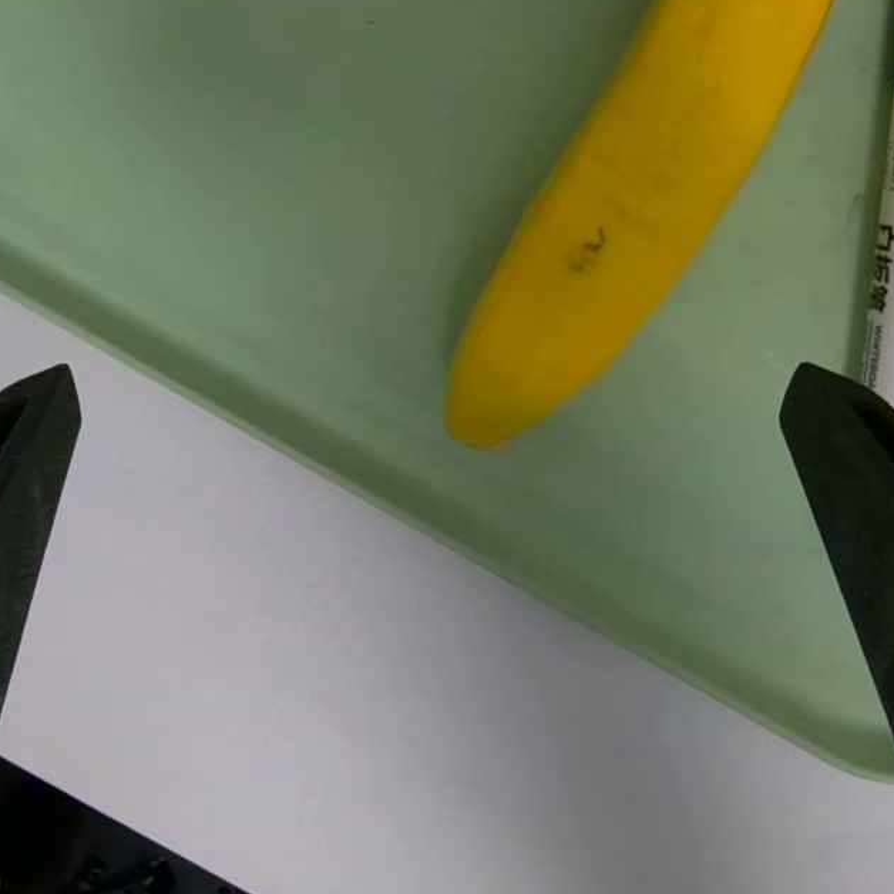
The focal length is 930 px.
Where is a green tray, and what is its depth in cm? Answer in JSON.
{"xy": [209, 120], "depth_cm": 21.9}
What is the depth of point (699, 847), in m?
0.259
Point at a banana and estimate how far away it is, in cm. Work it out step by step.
Location: (654, 170)
Opposite edges: (578, 133), (722, 211)
Size in the image = √((722 - 578)² + (211 - 133)²) = 164 px
Physical size ≈ 3.1 cm
Distance from the camera = focal length × physical size / size in the image = 930 × 3.1 / 164 = 17.6 cm
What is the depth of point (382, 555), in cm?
24.7
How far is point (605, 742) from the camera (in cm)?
25.3
